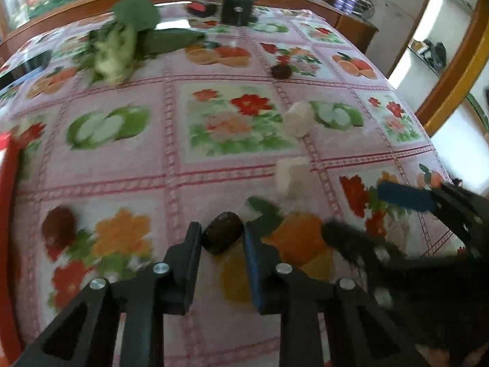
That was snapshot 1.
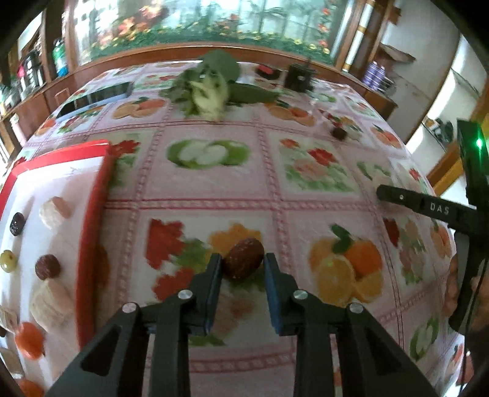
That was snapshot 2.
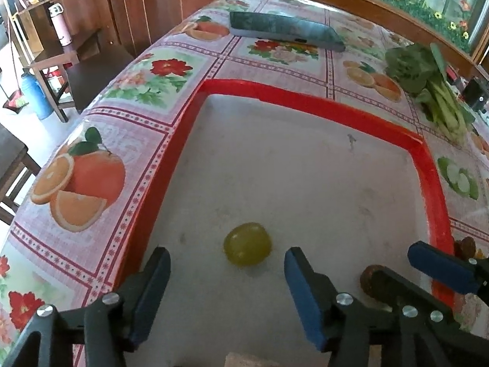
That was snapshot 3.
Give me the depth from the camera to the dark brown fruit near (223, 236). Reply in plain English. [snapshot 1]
Roughly 11.3 cm.
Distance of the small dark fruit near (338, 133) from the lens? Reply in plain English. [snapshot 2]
24.2 cm, roughly.
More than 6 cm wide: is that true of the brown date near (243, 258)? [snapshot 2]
No
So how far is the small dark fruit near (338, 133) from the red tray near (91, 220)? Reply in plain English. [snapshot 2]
Estimated: 31.5 cm.
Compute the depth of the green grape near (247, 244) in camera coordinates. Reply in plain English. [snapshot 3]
Its depth is about 12.3 cm.
